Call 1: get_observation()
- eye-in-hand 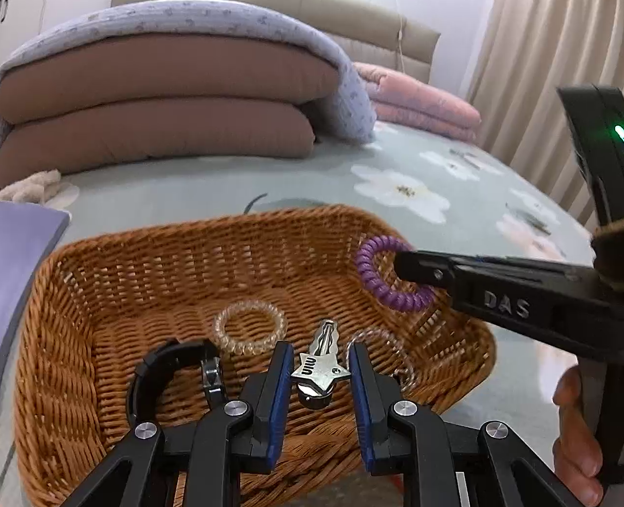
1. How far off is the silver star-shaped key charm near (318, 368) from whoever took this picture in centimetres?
11.6 centimeters
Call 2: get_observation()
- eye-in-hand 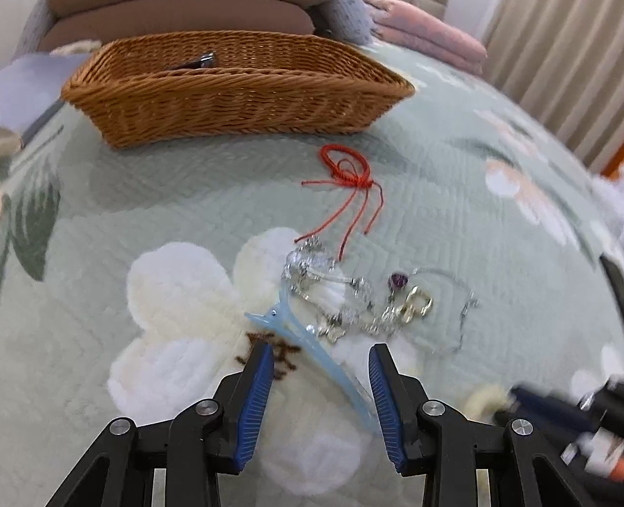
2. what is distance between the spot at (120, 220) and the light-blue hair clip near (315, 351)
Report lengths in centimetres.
13.1 centimeters
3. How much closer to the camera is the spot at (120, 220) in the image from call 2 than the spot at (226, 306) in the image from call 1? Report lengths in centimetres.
7.5 centimeters
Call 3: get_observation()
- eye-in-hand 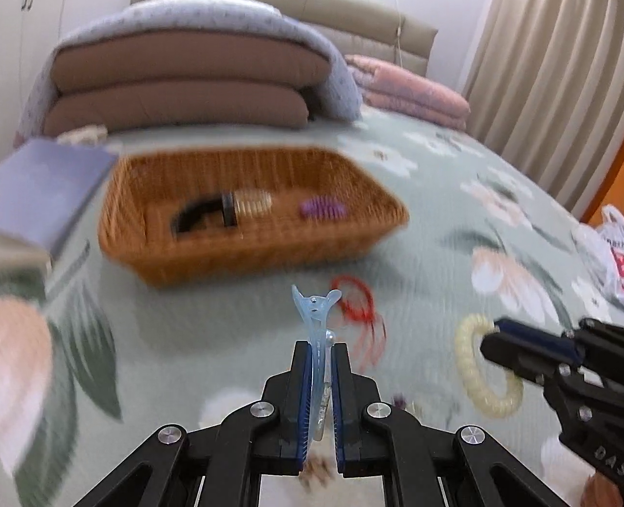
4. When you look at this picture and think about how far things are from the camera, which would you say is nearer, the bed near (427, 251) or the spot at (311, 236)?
the spot at (311, 236)
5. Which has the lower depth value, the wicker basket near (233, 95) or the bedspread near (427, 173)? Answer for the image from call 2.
the wicker basket
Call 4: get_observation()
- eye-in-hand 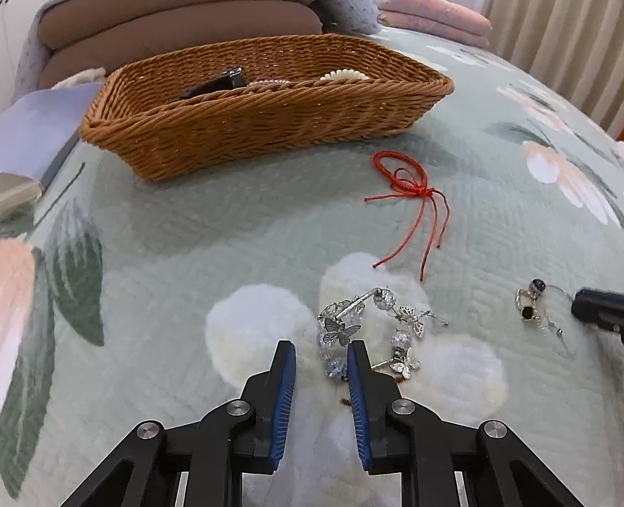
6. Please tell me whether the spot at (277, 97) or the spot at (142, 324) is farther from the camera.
the spot at (277, 97)
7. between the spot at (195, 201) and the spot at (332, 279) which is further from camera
the spot at (195, 201)
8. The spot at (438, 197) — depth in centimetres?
20.1 centimeters
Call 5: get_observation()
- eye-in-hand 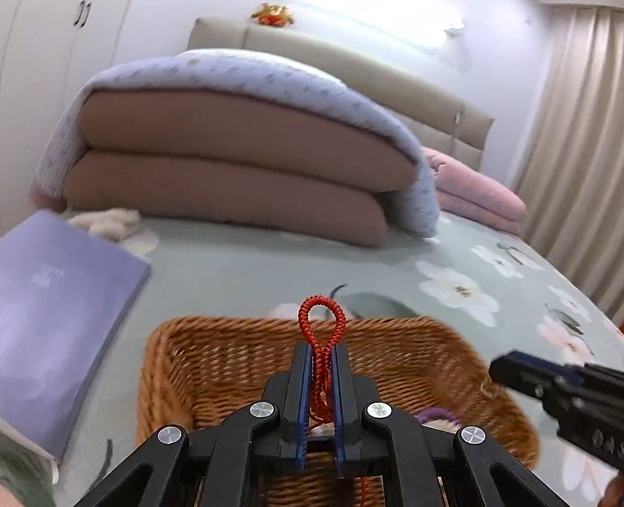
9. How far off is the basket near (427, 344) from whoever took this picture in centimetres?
28.4 centimeters
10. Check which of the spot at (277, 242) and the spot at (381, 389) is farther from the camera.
the spot at (277, 242)
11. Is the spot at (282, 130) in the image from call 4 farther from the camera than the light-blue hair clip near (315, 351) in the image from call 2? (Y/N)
Y
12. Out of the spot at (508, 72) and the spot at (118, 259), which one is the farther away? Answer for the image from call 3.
the spot at (508, 72)
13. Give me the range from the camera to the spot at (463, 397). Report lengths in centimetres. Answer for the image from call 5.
23.9 centimeters
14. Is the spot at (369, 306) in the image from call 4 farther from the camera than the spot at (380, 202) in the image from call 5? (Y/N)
N
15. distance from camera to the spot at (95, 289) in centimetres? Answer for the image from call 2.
11.9 centimeters
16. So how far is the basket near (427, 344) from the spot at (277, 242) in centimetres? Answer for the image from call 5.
29.6 centimeters
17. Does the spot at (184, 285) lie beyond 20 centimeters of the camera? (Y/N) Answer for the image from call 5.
Y
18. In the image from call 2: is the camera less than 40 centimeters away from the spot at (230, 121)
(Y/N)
Y
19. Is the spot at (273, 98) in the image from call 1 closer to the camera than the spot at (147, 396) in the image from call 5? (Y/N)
N
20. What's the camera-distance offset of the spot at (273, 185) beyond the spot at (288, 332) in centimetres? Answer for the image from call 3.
14.9 centimeters
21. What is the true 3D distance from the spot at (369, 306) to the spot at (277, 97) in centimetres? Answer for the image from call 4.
12.4 centimeters
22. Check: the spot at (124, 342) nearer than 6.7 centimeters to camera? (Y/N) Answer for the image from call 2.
N
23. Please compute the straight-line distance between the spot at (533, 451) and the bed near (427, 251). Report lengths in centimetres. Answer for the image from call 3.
27.4 centimeters
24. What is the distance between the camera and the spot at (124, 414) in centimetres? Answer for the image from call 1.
13.9 centimeters
